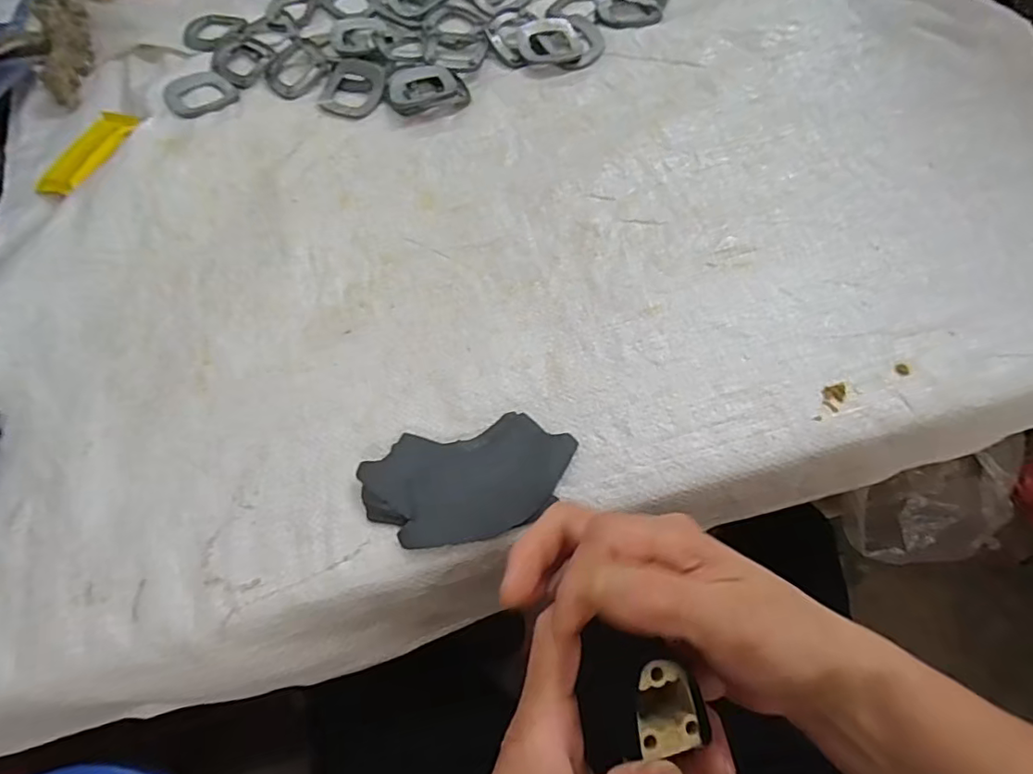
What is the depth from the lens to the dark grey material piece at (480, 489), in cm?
35.1
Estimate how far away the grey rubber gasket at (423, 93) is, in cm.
52.3
